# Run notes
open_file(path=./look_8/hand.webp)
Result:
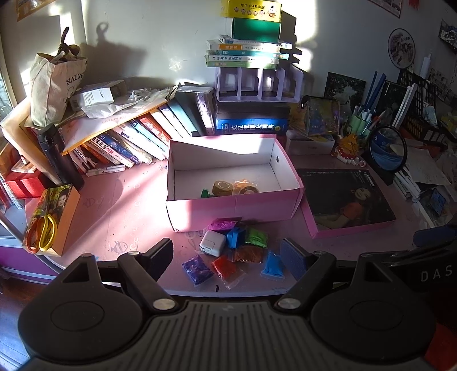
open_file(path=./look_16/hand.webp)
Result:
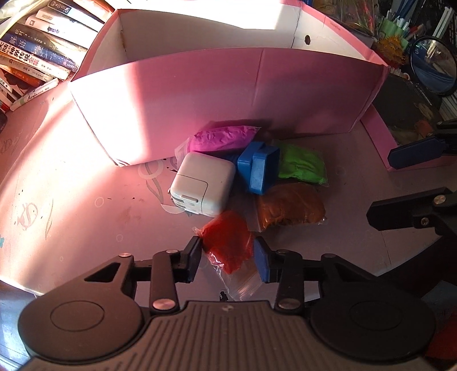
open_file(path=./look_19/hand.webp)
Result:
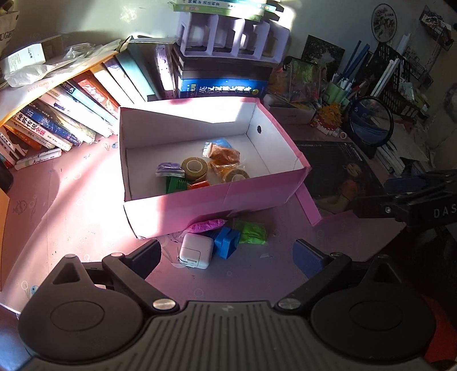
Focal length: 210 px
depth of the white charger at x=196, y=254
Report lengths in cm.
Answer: 28.8 cm.
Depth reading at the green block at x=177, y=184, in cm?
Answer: 35.4 cm.
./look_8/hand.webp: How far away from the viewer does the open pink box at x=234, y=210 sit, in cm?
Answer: 43.6 cm.
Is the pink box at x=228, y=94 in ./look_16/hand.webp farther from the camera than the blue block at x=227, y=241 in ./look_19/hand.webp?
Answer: No.
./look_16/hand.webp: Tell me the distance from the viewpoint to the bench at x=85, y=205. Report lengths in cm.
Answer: 17.7 cm.
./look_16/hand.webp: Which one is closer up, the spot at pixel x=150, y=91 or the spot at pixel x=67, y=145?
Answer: The spot at pixel x=150, y=91.
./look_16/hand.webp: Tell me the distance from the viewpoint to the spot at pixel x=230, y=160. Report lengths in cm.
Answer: 18.2 cm.
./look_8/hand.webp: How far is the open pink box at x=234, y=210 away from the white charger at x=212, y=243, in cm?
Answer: 7.9 cm.
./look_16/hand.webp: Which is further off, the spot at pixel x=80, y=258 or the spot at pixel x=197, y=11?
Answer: The spot at pixel x=197, y=11.
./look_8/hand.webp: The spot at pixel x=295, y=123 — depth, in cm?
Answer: 64.1 cm.
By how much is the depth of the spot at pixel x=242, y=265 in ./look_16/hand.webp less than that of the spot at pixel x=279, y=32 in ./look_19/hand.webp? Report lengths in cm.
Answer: 26.9 cm.
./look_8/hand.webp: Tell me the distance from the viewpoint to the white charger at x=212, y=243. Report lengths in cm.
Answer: 42.0 cm.
